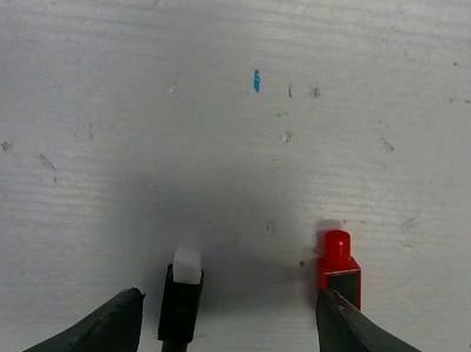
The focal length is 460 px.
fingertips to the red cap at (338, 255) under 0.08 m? yes
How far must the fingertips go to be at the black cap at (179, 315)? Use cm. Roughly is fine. about 2 cm
